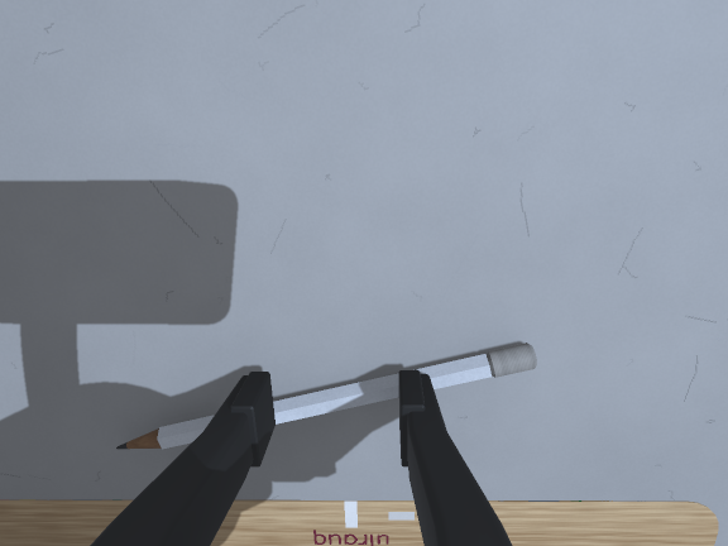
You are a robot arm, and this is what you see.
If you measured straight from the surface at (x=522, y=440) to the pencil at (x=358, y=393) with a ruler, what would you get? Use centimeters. 5.7cm.
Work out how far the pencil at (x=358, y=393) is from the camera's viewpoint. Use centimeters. 13.9cm.
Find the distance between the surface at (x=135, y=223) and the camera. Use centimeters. 13.2cm.
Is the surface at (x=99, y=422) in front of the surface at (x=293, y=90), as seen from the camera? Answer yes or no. No.
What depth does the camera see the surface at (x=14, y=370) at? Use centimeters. 14.9cm.
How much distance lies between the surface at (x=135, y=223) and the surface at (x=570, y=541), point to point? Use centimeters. 17.7cm.
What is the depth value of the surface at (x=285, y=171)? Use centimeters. 12.6cm.
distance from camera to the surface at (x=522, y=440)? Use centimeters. 15.1cm.
